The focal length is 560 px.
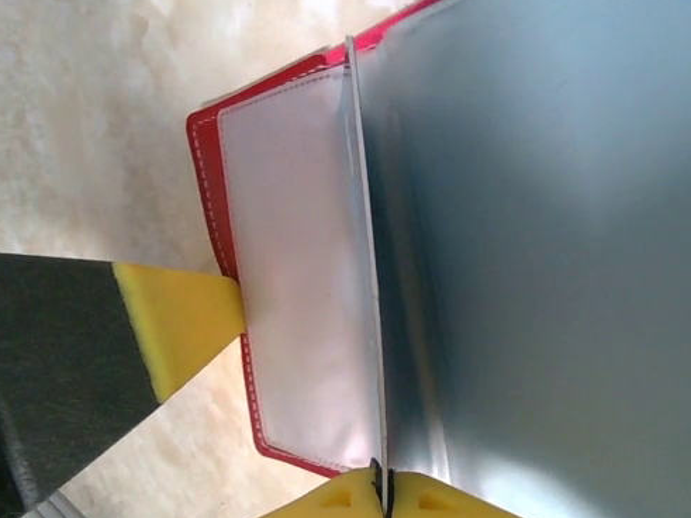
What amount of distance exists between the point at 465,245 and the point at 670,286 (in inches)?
1.40

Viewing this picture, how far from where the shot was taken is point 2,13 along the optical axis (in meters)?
0.276

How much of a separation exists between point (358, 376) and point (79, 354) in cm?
6.4

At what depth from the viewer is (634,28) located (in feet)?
0.244

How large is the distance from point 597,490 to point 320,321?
72mm

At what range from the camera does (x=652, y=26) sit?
0.073m

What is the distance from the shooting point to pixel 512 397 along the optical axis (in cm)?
9.8

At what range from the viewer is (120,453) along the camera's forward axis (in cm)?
28.7

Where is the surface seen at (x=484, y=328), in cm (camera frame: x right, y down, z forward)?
(2.6, 1.3, 10.1)

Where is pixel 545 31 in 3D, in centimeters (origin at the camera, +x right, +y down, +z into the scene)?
(3.0, -3.4, 8.4)

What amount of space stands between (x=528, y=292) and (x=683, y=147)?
0.032 metres

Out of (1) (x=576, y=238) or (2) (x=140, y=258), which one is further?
(2) (x=140, y=258)

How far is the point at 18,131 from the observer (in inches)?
11.65

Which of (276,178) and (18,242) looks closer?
(276,178)

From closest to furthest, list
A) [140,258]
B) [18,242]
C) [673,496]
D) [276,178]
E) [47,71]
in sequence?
[673,496] → [276,178] → [140,258] → [47,71] → [18,242]

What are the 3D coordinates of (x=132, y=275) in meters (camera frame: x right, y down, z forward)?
(-0.051, 0.004, 0.138)

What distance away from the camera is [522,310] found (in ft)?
0.308

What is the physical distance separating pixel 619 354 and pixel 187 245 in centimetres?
14.5

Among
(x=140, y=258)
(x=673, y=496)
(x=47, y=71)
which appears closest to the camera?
(x=673, y=496)

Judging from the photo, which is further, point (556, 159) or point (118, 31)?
point (118, 31)

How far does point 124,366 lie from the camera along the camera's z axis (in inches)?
5.23

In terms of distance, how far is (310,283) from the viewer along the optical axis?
137 millimetres
